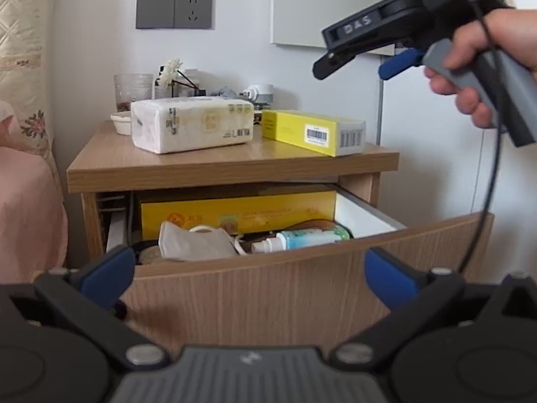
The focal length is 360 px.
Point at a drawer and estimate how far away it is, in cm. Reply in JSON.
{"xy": [308, 296], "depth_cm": 23.9}
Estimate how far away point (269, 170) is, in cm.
38.9
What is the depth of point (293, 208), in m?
0.479
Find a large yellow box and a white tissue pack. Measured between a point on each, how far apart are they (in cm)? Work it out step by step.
Large yellow box: at (238, 210), depth ≈ 44.6 cm
White tissue pack: at (166, 125), depth ≈ 38.4 cm
Gap in the image plane ≈ 12.6 cm
Depth gap = 44.6 − 38.4 = 6.2 cm
Total distance = √(gap in the image plane² + depth gap²) = √(12.6² + 6.2²) = 14.0 cm
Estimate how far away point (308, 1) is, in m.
0.789
